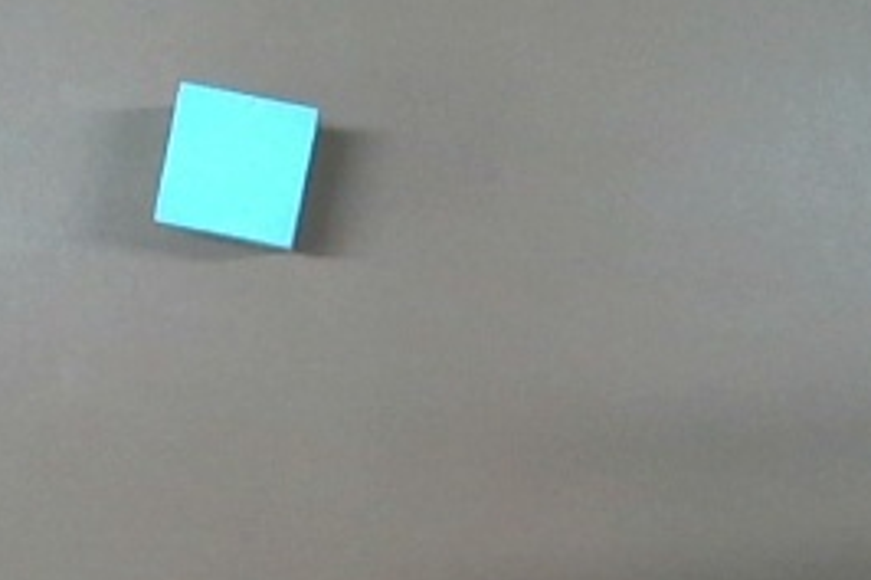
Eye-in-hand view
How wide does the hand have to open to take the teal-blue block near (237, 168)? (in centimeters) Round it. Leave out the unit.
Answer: 6
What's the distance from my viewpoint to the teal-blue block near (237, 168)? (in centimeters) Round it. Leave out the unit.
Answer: 53
